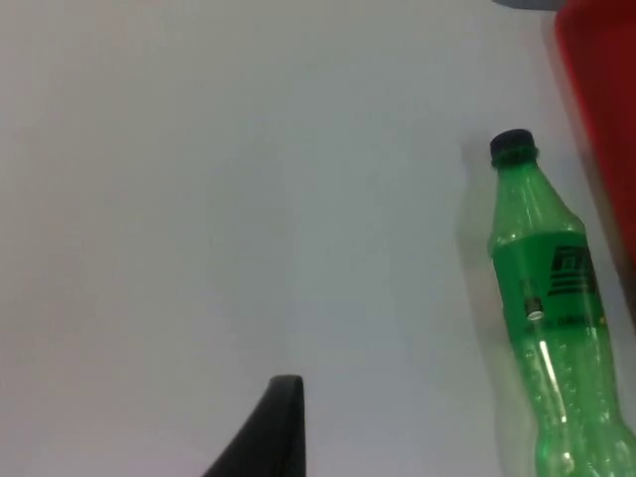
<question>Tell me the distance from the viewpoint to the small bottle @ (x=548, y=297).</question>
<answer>Approx. 356 mm</answer>
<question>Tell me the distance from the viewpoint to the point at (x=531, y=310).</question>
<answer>Approx. 360 mm</answer>
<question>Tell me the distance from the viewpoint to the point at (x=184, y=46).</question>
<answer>Approx. 467 mm</answer>
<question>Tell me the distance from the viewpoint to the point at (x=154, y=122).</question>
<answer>Approx. 440 mm</answer>
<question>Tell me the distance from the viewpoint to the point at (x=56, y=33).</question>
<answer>Approx. 461 mm</answer>
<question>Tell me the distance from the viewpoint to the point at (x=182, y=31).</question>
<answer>Approx. 471 mm</answer>
